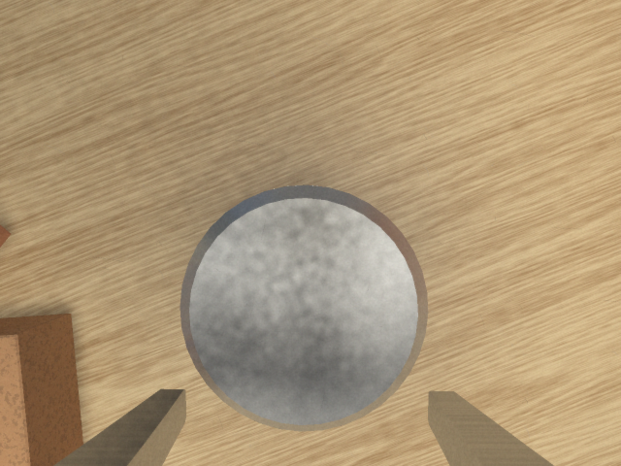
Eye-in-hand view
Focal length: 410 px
Give the depth of pixel (551, 457) relative to the camera.
=> 9.1 inches
Determine the additional camera distance of pixel (525, 27) over the can at (304, 308).
=> 4.1 inches
So how far away from us is the box at (38, 390) in this picture?
=> 7.8 inches
dist the can at (304, 308) to the box at (38, 390)?
=> 6.4 inches
Check whether the distance from the camera to pixel (546, 285) is below 20 inches. Reply YES or NO.
=> YES
Estimate depth: pixel (141, 31).
=> 8.8 inches
how far apart pixel (525, 27) and pixel (141, 31)
=> 8.2 inches
